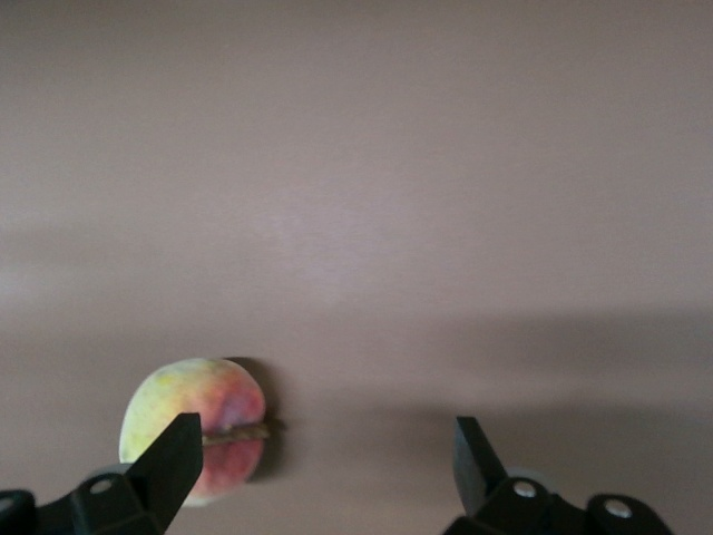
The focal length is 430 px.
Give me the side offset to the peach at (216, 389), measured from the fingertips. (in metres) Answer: 0.065 m left, more or less.
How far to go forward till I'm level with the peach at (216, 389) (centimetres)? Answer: 6.7 cm more.
